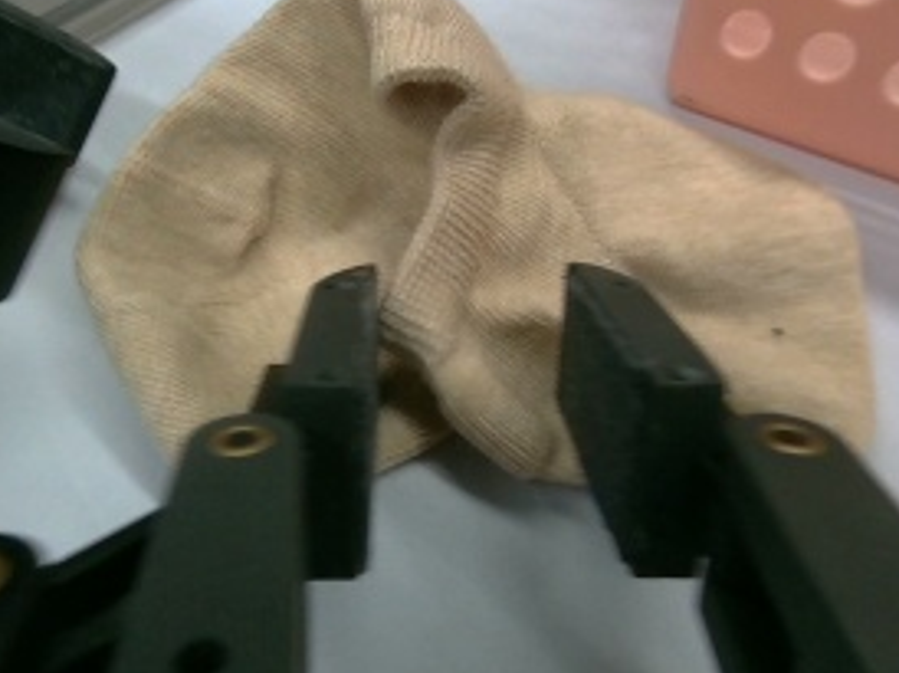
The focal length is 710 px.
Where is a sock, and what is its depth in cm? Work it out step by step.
Pixel: (467, 339)
Edges: (110, 184), (856, 237)
Size in the image = √((856 - 110)² + (237 - 184)²) = 748 px
Real size ≈ 10.8 cm
Depth = focal length × real size / size in the image = 710 × 10.8 / 748 = 10.3 cm
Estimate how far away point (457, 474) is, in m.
0.102
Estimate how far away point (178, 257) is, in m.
0.105
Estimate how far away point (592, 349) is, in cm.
8.0
